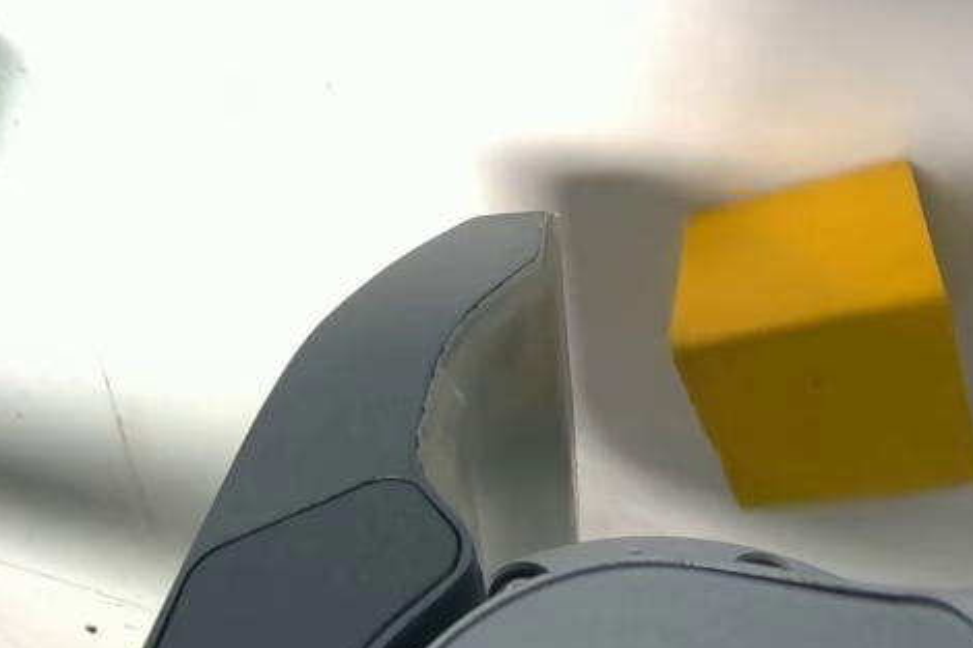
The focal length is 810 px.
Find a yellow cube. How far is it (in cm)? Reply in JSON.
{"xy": [874, 423], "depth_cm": 11.9}
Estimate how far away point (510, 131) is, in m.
0.154
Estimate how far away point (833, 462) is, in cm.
12.4
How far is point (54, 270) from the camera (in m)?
0.207
